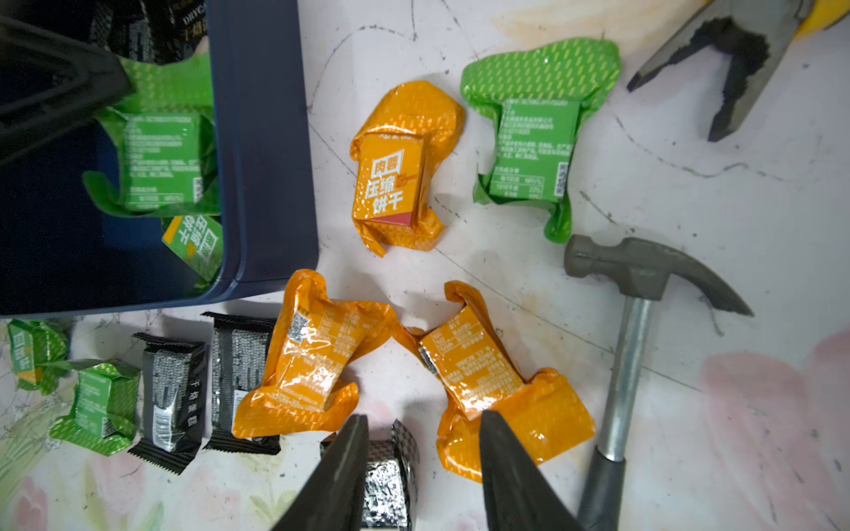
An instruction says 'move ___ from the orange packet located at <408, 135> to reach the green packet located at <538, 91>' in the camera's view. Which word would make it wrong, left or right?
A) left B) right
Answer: A)
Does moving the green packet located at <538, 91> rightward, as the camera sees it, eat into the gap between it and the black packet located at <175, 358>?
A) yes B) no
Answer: B)
